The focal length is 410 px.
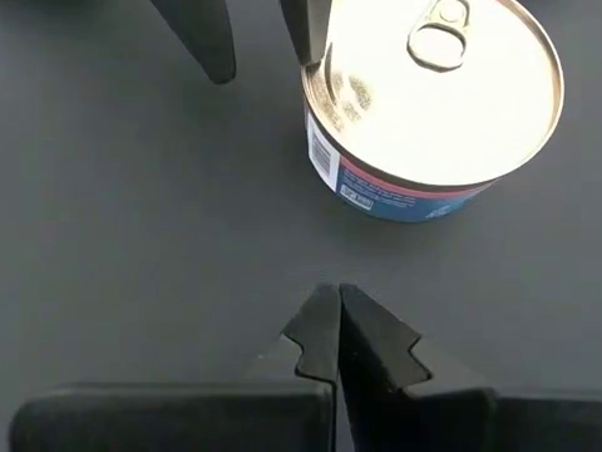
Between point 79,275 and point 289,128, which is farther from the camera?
point 289,128

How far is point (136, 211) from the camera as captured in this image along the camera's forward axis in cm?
16.3

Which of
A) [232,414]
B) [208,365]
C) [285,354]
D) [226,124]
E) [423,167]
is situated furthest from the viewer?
[226,124]

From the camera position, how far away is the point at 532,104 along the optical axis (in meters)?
0.140

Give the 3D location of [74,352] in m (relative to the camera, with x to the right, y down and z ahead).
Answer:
(-0.082, 0.046, 0.146)

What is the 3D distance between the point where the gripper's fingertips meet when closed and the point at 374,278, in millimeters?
51

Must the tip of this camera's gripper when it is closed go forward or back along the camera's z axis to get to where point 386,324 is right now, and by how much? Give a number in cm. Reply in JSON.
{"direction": "back", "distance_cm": 3.1}

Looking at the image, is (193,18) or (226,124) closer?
(193,18)

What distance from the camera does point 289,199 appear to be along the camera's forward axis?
0.546 feet

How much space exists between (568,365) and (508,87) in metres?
0.104

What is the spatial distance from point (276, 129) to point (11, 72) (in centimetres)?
12.3

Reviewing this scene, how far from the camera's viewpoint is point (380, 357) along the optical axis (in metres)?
0.066

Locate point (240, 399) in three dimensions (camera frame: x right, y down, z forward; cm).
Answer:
(-0.5, 1.5, 3.5)

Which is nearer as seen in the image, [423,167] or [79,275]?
[423,167]

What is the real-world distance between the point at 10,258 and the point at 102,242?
1.38 inches

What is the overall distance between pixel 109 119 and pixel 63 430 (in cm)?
16.7

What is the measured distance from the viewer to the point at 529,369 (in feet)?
0.483

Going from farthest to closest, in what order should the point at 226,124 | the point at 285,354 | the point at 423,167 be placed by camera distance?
the point at 226,124
the point at 423,167
the point at 285,354

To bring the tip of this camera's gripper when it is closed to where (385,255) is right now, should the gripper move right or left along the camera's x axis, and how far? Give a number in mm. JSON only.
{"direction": "right", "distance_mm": 22}

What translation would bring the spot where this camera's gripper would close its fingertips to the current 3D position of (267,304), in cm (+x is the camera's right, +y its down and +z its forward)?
(-2.4, 1.0, 4.4)

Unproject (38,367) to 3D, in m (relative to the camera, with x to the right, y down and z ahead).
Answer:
(-0.094, 0.050, 0.144)

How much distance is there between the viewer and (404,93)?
0.441 ft

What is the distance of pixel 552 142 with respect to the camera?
0.581ft

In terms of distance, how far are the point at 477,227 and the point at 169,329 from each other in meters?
0.126

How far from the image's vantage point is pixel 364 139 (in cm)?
12.7

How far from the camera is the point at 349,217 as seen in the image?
0.164 m

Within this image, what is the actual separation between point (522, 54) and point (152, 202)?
0.150 meters
